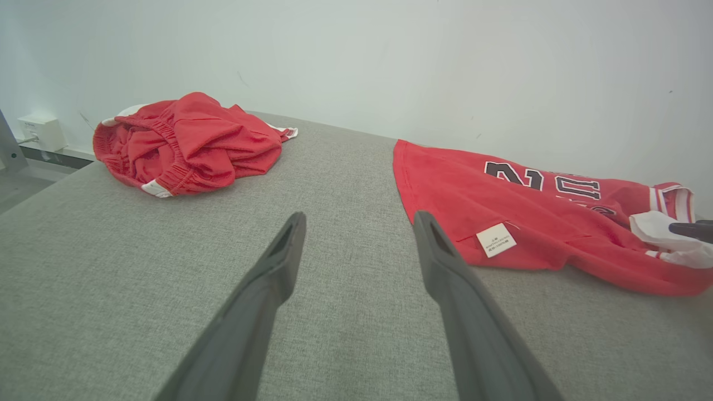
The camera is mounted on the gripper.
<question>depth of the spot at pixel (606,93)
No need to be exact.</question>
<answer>Close to 57 cm.</answer>
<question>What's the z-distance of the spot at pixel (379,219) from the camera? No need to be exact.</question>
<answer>Roughly 27 cm.</answer>
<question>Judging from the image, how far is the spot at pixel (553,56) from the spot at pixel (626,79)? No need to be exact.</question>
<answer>It comes to 18 cm.</answer>
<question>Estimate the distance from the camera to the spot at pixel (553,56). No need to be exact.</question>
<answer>54 cm, roughly.</answer>
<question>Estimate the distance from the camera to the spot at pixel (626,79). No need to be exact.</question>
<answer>The camera is 55 cm from the spot at pixel (626,79).</answer>
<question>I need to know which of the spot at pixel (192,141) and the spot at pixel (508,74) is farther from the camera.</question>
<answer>The more distant is the spot at pixel (508,74).</answer>
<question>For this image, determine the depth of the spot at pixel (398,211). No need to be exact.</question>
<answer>About 28 cm from the camera.</answer>
